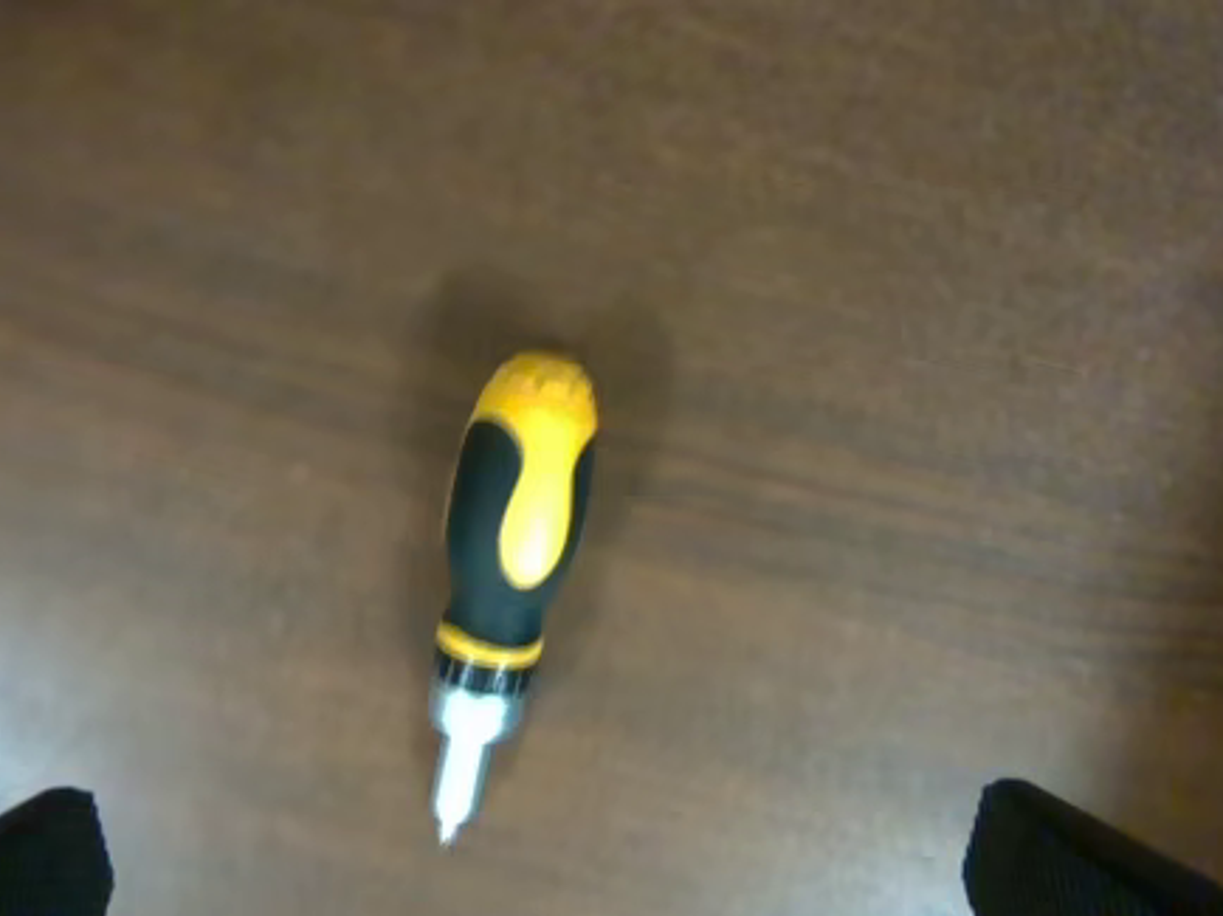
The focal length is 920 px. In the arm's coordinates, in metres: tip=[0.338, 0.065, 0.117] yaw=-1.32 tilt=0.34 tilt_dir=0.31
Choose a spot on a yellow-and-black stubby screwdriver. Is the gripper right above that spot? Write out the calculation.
Yellow-and-black stubby screwdriver: at (519, 497)
Going straight down, the gripper lands at: (549, 608)
Gap right in the picture ≈ -0.006 m
Gap up in the picture ≈ 0.025 m
Picture right, in the arm's axes = (cos(yaw), sin(yaw)) = (cos(-1.32), sin(-1.32)) = (0.248, -0.969)
Picture up, in the arm's axes = (-sin(yaw), cos(yaw)) = (0.969, 0.248)
Move = gap right · picture right + gap up · picture up = -0.006 · (0.248, -0.969) + 0.025 · (0.969, 0.248) = (0.023, 0.012) m
Goal = tip + move = (0.338, 0.065) + (0.023, 0.012) = (0.361, 0.077) m
Length of the move = √(0.023² + 0.012²) = 0.026 m
Lined up (within 0.02 m)? 0.026 ≥ 0.02, so no
